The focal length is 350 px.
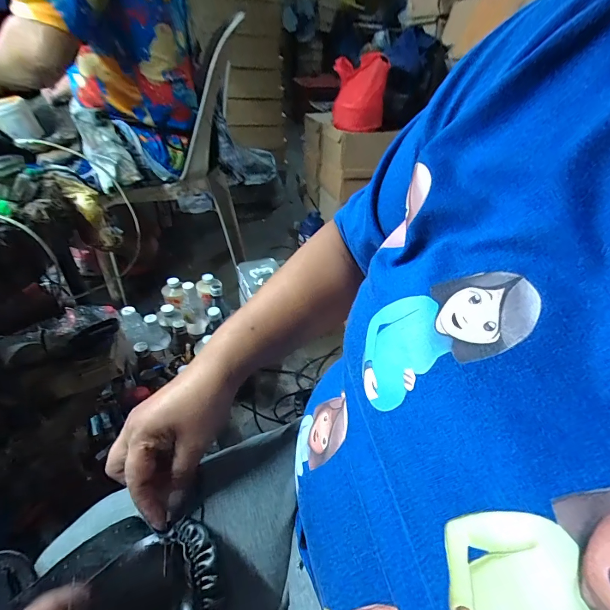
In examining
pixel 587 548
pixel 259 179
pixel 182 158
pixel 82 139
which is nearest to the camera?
pixel 587 548

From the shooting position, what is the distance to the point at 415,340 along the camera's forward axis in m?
0.163

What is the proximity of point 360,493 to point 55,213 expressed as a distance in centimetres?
49.9

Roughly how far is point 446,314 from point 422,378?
3.3cm

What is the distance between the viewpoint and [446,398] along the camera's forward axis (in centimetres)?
14.3

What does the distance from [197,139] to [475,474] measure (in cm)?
97.5

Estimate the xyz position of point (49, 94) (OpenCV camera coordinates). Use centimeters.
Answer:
(-69.6, -57.1, 94.9)

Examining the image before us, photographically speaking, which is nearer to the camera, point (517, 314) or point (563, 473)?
point (563, 473)

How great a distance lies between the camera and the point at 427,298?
0.170 meters

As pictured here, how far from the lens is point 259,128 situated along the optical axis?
5.923 ft

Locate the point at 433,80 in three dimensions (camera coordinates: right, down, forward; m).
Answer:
(0.372, -0.651, 1.011)

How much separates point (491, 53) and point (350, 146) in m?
0.877

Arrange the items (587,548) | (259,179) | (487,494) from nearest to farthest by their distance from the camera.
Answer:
(587,548)
(487,494)
(259,179)

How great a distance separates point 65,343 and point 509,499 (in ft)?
2.133

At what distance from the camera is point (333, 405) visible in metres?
0.239

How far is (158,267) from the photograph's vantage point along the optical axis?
1252mm

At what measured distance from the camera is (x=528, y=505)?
111mm

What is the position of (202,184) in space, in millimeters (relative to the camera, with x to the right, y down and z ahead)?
(-291, -341, 989)

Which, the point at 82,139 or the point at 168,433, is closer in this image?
the point at 168,433

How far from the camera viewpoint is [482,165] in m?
0.179

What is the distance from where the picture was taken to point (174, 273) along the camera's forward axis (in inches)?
51.57

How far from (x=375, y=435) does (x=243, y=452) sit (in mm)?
212
